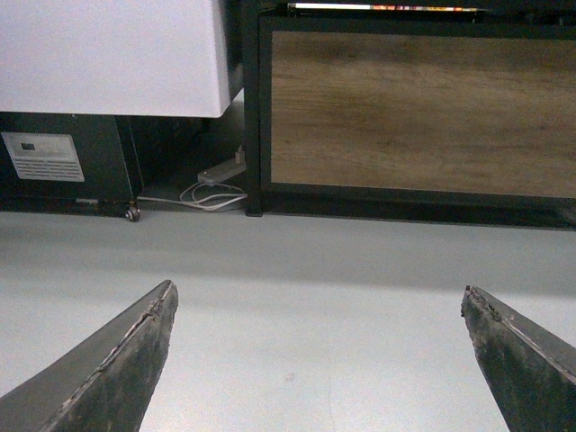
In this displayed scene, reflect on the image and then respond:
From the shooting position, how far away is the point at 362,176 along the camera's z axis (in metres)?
0.987

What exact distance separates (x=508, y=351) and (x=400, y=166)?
934 mm

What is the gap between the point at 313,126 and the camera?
92.5 centimetres

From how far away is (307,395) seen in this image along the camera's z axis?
643mm

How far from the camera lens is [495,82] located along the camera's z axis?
841 mm

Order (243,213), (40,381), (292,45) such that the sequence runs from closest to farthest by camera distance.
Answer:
(40,381) → (292,45) → (243,213)

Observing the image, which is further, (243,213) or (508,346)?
(243,213)

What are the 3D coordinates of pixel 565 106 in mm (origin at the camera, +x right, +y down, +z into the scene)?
(672, -272, 858)

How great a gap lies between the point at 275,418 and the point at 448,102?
0.795m

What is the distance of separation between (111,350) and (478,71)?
975 mm

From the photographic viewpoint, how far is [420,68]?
2.748ft

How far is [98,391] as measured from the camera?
0.066 meters

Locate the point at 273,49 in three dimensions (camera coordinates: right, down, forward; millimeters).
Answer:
(-33, -401, 839)

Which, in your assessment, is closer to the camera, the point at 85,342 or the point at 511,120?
the point at 85,342

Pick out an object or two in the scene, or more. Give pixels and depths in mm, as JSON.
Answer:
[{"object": "wood panel", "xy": [423, 113], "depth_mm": 888}]

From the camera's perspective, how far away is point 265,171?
1.003 metres

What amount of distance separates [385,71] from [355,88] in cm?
7.9

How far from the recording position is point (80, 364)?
0.067 meters
